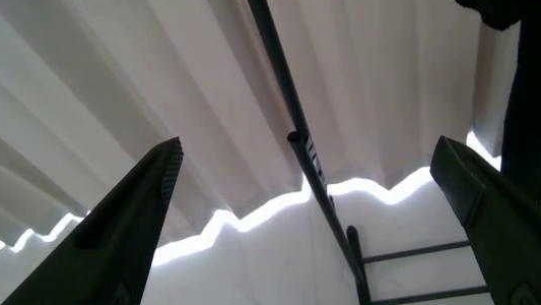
Camera distance of the surface at (431, 236) (centimetres)? Reply in plain English. Answer: Somewhere near 103.4 centimeters.
From where the camera stands, is the surface at (18, 140) or the surface at (170, 32) closer? Reply in plain English. Answer: Going with the surface at (170, 32).
Range to the surface at (286, 235) (centimetres)? Reply in plain English. Answer: It's roughly 119.8 centimeters from the lens.
Quick one: depth of the surface at (135, 72) (centimetres)? Reply in plain English. Answer: Somewhere near 87.8 centimeters.
